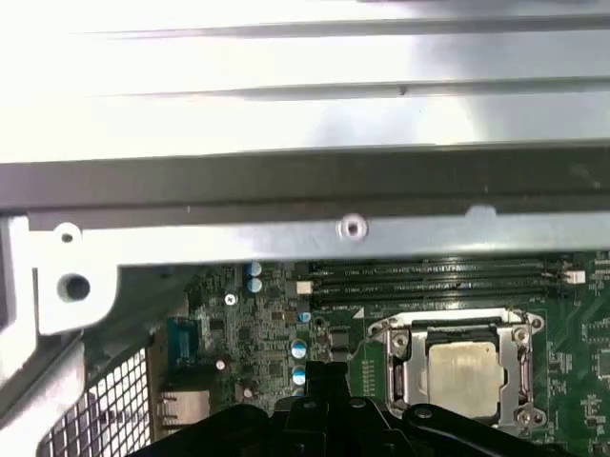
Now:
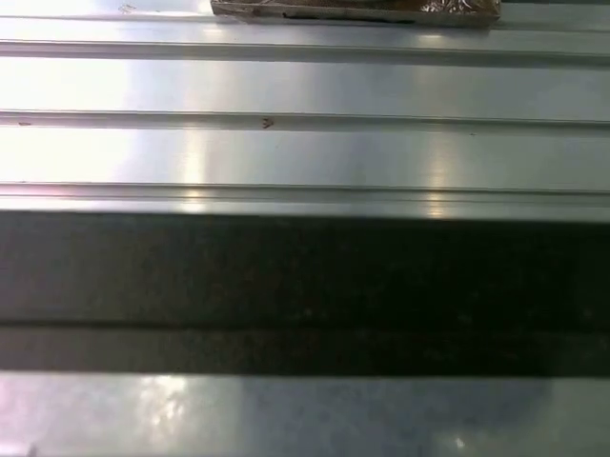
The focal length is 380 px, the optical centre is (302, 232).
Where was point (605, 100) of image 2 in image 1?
out of view
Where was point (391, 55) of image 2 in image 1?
[513, 24]
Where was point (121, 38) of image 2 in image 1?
[277, 19]
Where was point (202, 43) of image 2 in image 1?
[349, 20]
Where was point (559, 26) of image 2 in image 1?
out of view
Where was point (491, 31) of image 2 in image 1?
out of view
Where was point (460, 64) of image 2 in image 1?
[574, 28]
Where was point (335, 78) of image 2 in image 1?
[466, 47]
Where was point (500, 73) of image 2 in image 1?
out of view
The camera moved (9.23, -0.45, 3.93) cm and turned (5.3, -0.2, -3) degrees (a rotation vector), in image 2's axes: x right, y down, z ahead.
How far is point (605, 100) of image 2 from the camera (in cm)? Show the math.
Same point in image 1: out of view, so can't triangulate
Estimated depth: about 21.1 cm
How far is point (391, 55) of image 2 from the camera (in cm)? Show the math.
Same point in image 1: (513, 24)
Lens distortion: small
Without the rotation = (513, 24) rotated by (-5.3, 0.2, 3) degrees = (515, 78)
Shift in x = 515 - 391 = 124 px
Pixels from centre = 515 - 302 = 213 px
Depth = (focal length * move right - pixels from centre * move ahead) / shift = (380 * 9.23 - 213 * 3.93) / 124 = (3507.4 - 837.09) / 124 = 2670.31 / 124 = 21.5 cm
